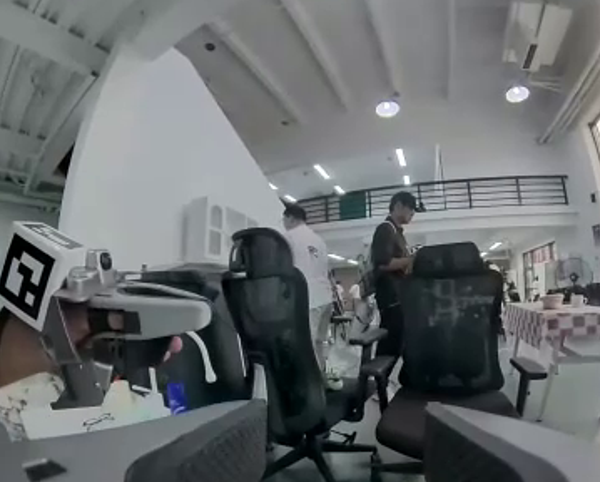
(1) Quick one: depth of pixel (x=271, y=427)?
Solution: 0.81 metres
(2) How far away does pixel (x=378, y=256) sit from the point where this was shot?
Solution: 1.83 metres
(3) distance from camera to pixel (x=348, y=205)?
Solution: 6.94 metres
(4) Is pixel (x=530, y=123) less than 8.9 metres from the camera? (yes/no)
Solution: yes
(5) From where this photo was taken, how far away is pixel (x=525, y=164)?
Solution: 4.80 metres
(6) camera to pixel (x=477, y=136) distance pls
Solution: 5.50 metres
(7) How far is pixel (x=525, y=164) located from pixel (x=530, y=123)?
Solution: 1.25 metres
